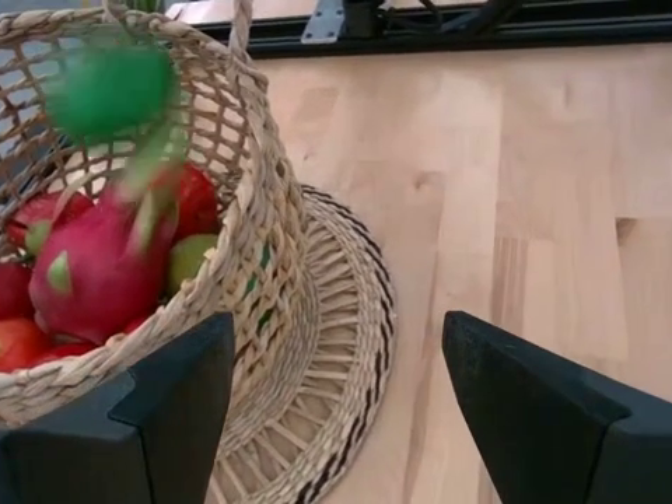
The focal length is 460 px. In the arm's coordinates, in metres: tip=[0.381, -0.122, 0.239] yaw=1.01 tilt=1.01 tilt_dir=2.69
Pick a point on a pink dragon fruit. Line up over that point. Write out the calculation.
Pink dragon fruit: pixel (97, 273)
Going straight down, the gripper lands at: (375, 502)
Gap right in the image ≈ -0.160 m
Gap up in the image ≈ 0.113 m
Image right, in the arm's axes = (cos(yaw), sin(yaw)) = (cos(1.01), sin(1.01)) = (0.532, 0.847)
Image up, in the arm's axes = (-sin(yaw), cos(yaw)) = (-0.847, 0.532)
Move = gap right × image right + gap up × image up = -0.160 × (0.532, 0.847) + 0.113 × (-0.847, 0.532) = (-0.181, -0.075) m
Target = tip + move = (0.381, -0.122) + (-0.181, -0.075) = (0.200, -0.197) m
Distance to move = √((-0.181)² + (-0.075)²) = 0.196 m
Lined up before moving (within 0.02 m)? 0.196 ≥ 0.02, so no
